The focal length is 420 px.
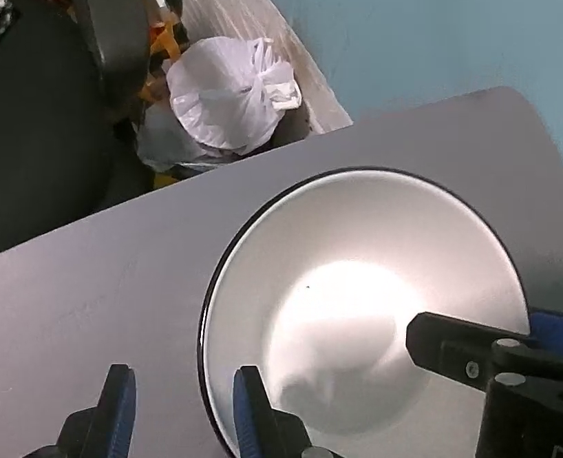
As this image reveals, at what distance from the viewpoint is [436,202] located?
0.146 meters

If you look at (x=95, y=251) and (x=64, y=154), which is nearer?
(x=95, y=251)

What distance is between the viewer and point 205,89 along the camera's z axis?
61.9 centimetres

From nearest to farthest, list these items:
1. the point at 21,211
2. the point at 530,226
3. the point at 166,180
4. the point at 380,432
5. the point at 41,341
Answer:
1. the point at 380,432
2. the point at 41,341
3. the point at 530,226
4. the point at 21,211
5. the point at 166,180

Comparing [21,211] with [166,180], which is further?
[166,180]

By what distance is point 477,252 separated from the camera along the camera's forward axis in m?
0.147

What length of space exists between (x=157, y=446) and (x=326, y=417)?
90 millimetres

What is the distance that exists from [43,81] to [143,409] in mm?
426

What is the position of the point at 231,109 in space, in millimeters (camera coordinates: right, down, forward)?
(-70, -182, 626)

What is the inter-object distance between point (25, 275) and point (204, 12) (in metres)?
0.837

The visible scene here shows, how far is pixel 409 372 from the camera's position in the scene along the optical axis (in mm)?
165

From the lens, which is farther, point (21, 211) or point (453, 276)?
point (21, 211)

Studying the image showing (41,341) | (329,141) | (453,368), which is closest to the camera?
(453,368)

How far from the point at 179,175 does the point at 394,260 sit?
0.588 m

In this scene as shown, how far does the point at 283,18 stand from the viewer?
62.0 centimetres

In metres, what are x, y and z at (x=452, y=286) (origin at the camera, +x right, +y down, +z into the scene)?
(0.068, 0.021, 0.157)

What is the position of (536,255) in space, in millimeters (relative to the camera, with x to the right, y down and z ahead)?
(196, 14, 279)

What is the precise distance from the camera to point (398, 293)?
0.167m

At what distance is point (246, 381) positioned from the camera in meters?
0.106

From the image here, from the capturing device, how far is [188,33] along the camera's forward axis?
3.187 feet

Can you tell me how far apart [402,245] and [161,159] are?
1.933 feet

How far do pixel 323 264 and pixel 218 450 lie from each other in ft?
0.364

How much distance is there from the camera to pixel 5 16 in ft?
1.382
